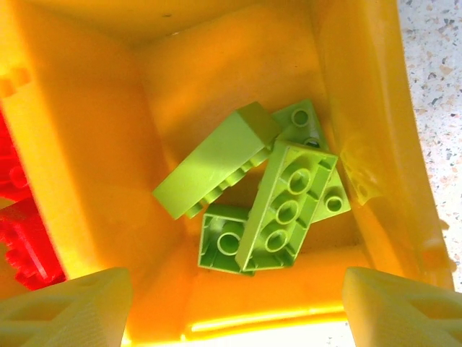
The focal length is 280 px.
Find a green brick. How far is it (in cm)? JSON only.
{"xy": [238, 146], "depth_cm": 11.8}
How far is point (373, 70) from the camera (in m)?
0.078
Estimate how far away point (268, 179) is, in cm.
12.7
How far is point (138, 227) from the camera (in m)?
0.135
